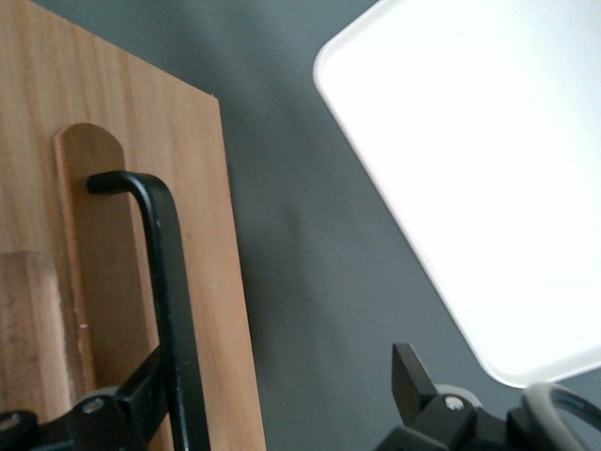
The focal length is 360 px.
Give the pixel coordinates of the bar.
<163, 282>

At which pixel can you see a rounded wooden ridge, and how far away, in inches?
<84, 236>, 6 inches

